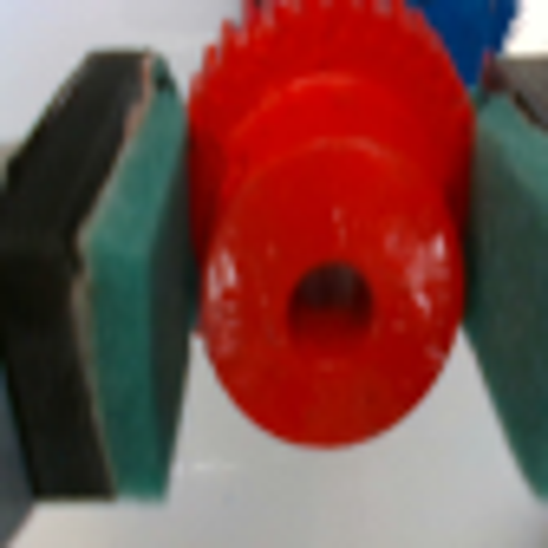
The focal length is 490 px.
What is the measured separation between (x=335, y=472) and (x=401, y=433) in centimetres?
6.1

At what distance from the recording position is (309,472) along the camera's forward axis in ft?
1.213

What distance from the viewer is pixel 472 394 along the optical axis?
351mm

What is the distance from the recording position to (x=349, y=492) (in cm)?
37.7

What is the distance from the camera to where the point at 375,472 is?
371 mm

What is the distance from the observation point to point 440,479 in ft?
1.239

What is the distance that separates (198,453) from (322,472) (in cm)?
9.9

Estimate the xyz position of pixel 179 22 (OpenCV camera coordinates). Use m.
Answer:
(-0.062, -0.163, 0.288)

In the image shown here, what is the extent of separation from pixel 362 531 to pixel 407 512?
0.143ft

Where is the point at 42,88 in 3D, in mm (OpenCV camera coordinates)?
(-164, -132, 309)

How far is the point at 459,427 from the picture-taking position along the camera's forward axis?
0.360 metres

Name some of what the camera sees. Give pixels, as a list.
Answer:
- red gear (322, 277)

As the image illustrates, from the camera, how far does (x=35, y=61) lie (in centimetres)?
30.4

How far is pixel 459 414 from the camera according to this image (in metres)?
0.355

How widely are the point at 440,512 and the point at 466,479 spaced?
0.040 m
